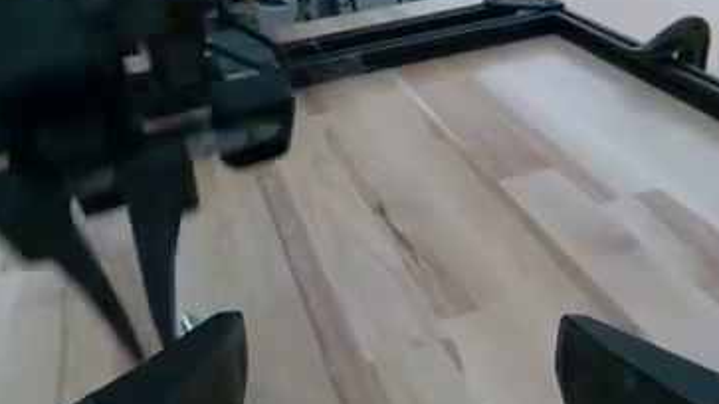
- What's the depth of the surface at x=656, y=377 in this frame, in metres?
- 0.079 metres
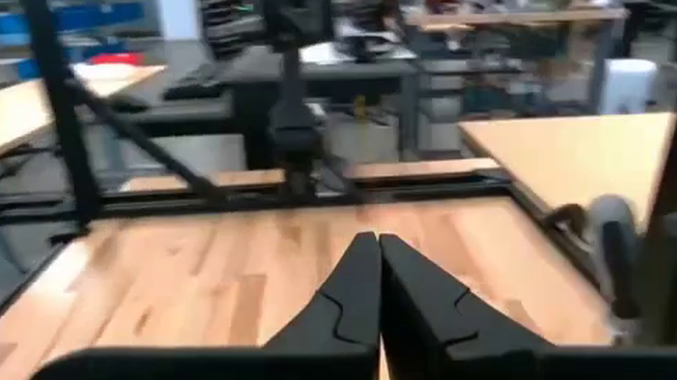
- What's the depth of the surface at x=596, y=187 in this frame, in metres?
- 0.818 metres
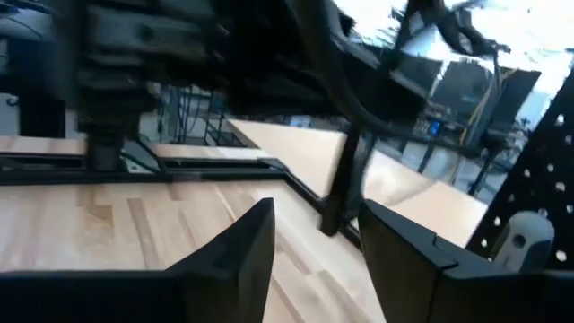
- What's the depth of the surface at x=457, y=274 in this frame, in metres?
- 0.056 metres
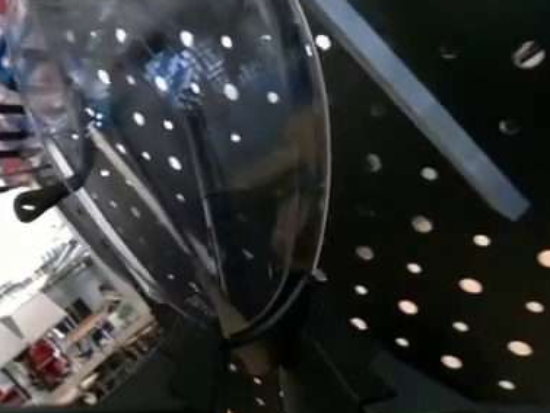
- What's the depth of the surface at x=286, y=298 in this frame, in metres?
- 0.097 metres
